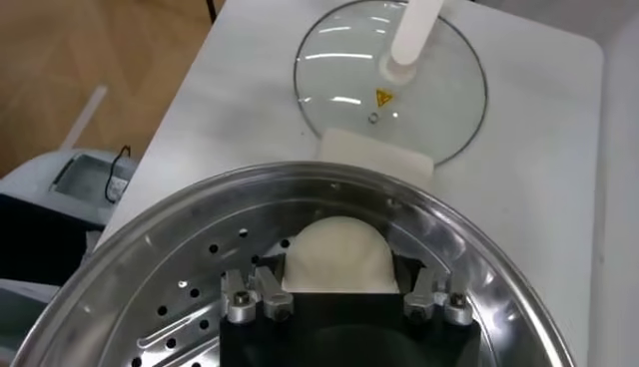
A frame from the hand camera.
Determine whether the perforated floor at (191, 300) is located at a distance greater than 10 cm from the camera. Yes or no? yes
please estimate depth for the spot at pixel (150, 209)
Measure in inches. approx. 7.2 in
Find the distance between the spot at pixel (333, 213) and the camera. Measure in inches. approx. 9.7 in
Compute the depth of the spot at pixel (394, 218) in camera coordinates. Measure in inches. approx. 9.5 in
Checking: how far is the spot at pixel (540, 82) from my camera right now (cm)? approx. 50.5 cm
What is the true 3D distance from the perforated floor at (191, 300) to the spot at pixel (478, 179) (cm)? approx. 38.2 cm
